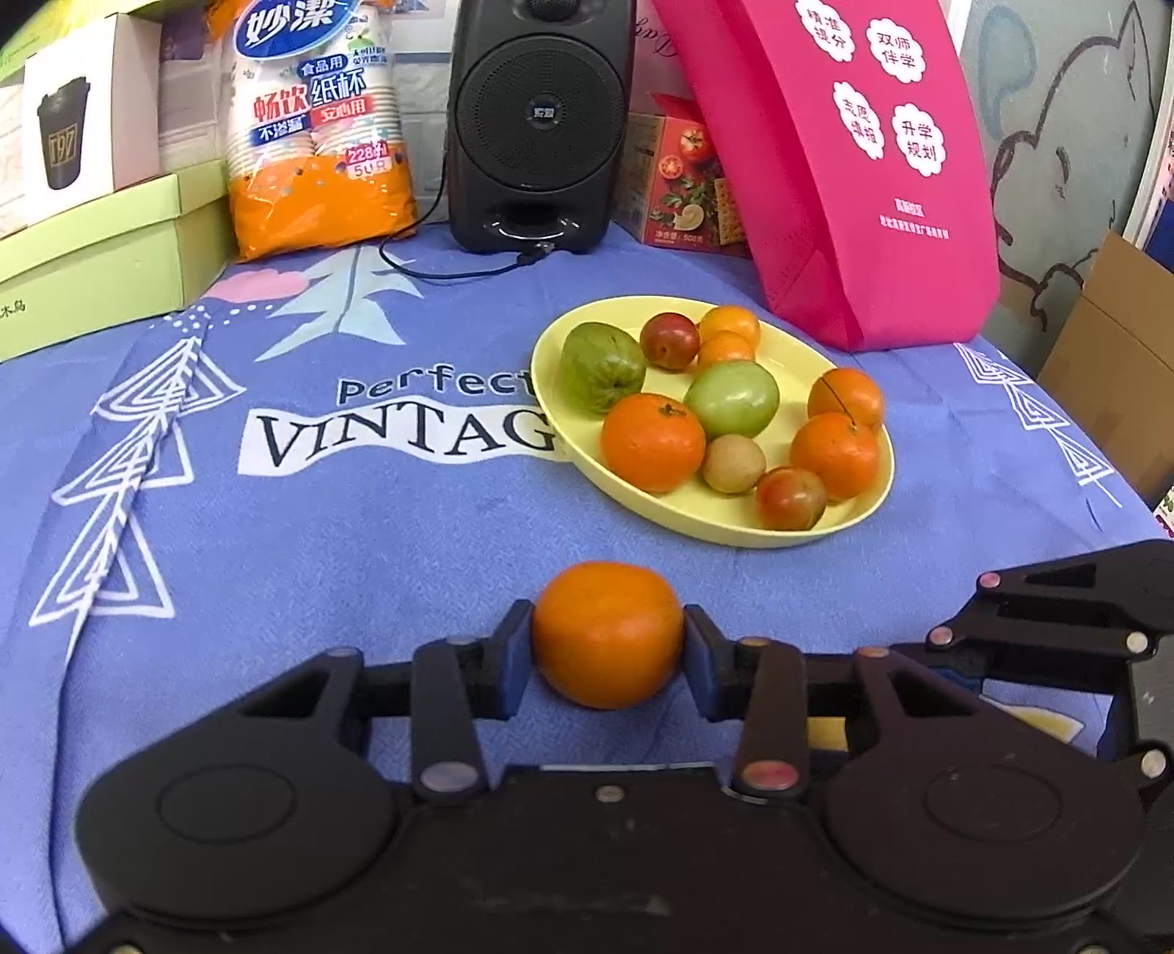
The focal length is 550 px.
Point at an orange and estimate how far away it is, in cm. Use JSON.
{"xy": [608, 635], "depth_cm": 12.9}
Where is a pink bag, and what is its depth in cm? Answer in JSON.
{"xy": [858, 169], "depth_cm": 32.4}
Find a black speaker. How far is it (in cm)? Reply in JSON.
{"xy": [539, 121], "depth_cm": 31.1}
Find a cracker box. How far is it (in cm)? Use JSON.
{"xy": [679, 180], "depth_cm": 38.1}
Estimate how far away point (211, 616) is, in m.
0.14
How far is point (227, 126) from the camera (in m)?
0.26
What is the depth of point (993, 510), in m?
0.25
